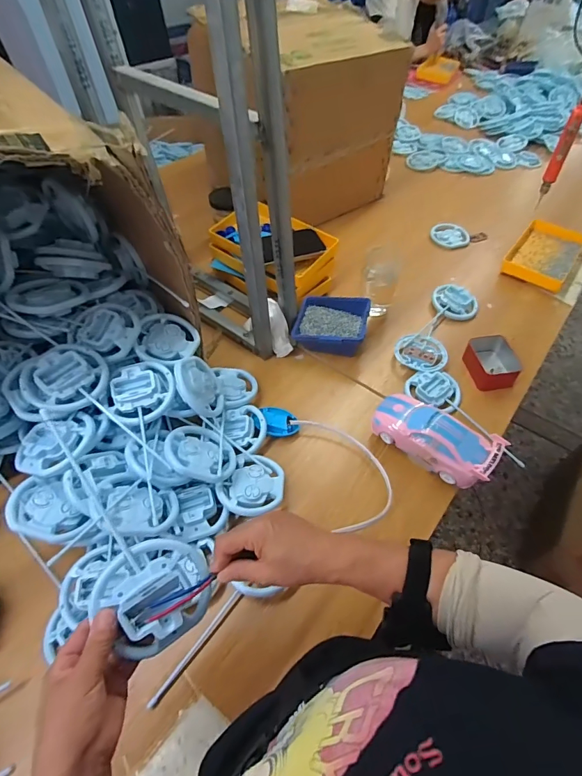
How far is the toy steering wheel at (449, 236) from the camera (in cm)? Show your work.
Edge pixels: (429, 234), (470, 239)
Real size ~ 10.7 cm
Size in pixels = sqrt((470 - 429)**2 + (239 - 234)**2) = 41 px
Focal length ~ 410 px
Depth = focal length * real size / size in pixels = 410 * 10.7 / 41 = 107.0 cm
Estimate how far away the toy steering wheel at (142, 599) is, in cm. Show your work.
Edge pixels: (116, 646), (208, 570)
Real size ~ 11.5 cm
Size in pixels = sqrt((208 - 116)**2 + (646 - 570)**2) = 119 px
Depth = focal length * real size / size in pixels = 410 * 11.5 / 119 = 39.6 cm
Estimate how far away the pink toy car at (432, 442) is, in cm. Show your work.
Edge pixels: (373, 413), (495, 469)
Real size ~ 21.3 cm
Size in pixels = sqrt((495 - 373)**2 + (469 - 413)**2) = 134 px
Depth = focal length * real size / size in pixels = 410 * 21.3 / 134 = 65.2 cm
